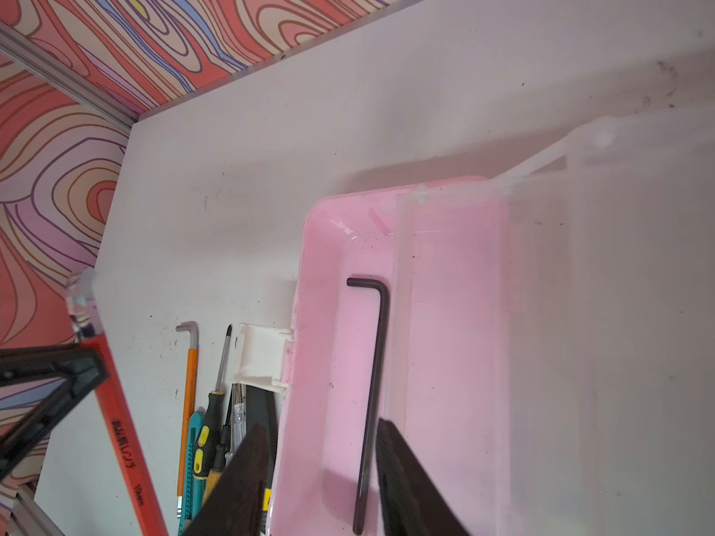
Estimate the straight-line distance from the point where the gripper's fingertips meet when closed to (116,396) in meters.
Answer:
0.118

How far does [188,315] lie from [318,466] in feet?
0.864

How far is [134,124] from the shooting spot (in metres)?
0.603

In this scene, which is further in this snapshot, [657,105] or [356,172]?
[356,172]

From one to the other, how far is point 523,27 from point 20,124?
0.797 metres

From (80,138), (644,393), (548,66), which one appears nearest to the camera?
(644,393)

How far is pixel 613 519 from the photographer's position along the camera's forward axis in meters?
0.210

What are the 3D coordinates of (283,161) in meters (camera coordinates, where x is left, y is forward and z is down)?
(0.102, 0.394, -0.134)

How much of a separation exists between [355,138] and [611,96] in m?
0.221

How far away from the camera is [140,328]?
1.427ft

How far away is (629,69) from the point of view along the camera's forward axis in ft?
0.873

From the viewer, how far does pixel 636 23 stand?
272 millimetres

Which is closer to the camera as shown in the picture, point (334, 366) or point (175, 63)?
point (334, 366)

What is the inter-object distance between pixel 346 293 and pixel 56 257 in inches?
24.85

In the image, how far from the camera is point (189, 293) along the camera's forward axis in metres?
0.409

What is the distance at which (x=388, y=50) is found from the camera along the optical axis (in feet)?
1.202

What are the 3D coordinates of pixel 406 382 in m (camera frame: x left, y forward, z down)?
(-0.040, 0.269, 0.093)

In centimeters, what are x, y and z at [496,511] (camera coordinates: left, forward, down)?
(-9.6, 22.8, 16.1)

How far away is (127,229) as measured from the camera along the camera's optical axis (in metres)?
0.519

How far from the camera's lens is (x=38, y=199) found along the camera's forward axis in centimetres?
49.8

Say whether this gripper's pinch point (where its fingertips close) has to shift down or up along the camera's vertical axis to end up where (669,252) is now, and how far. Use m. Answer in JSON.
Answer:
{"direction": "up", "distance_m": 0.060}

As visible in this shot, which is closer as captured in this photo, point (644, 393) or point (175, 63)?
point (644, 393)

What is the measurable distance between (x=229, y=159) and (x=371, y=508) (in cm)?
44.6

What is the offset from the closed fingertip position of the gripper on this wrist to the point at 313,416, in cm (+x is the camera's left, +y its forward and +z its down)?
(2.7, 17.1, 7.4)

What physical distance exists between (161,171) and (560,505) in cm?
66.0

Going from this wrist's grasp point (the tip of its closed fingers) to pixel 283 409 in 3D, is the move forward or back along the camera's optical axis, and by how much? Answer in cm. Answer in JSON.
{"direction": "forward", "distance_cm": 13.9}

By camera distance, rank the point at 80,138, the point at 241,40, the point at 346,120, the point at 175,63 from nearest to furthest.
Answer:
the point at 346,120 < the point at 241,40 < the point at 175,63 < the point at 80,138
